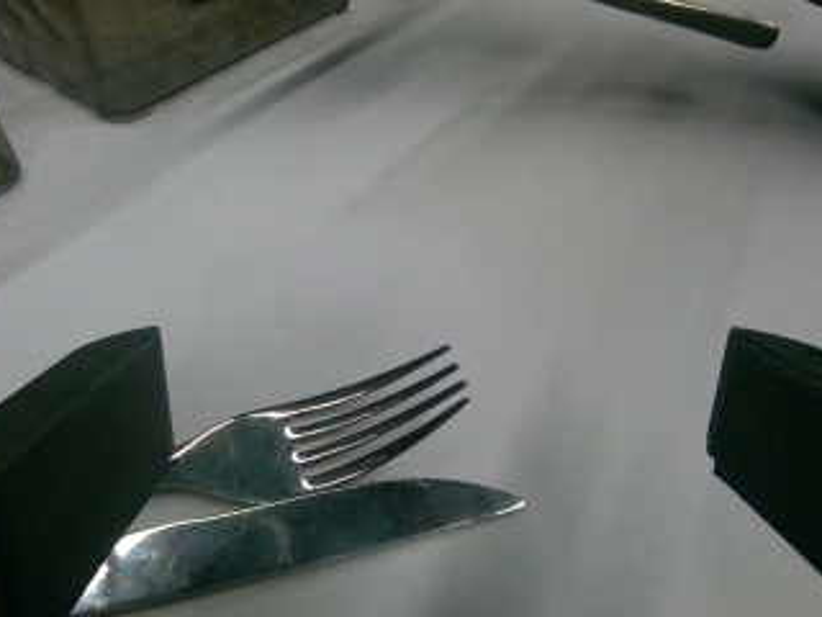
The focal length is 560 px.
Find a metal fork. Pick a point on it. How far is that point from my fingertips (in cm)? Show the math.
Where the fingertips would meet: pixel (435, 345), depth ≈ 11.4 cm
Metal fork: pixel (253, 461), depth ≈ 12.9 cm
Ahead = object depth - fingertip depth = 12.9 - 11.4 = 1.5 cm
Right of the fingertips ≈ -4.1 cm
Down from the fingertips ≈ 2.8 cm
Total distance = √(ahead² + right² + down²) = √(1.5² + (-4.1)² + 2.8²) = 5.2 cm
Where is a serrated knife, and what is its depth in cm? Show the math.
Location: (201, 556)
Edges: (285, 501), (300, 569)
Apparent span = √((300 - 285)² + (569 - 501)²) = 70 px
Physical span ≈ 1.4 cm
Depth = focal length · physical span / apparent span = 560 · 1.4 / 70 = 11.2 cm
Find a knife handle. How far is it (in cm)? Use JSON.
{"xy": [746, 32], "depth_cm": 23.5}
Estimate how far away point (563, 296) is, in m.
0.180
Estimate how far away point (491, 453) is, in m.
0.141
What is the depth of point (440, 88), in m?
0.252
